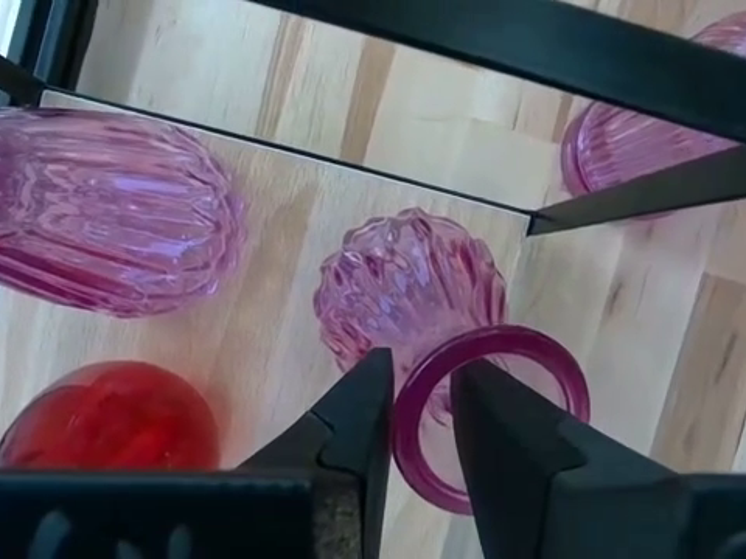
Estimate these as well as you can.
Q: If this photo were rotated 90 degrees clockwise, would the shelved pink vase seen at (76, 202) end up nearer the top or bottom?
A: Top
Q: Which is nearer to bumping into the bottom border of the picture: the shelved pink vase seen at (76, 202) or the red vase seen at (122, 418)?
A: The red vase
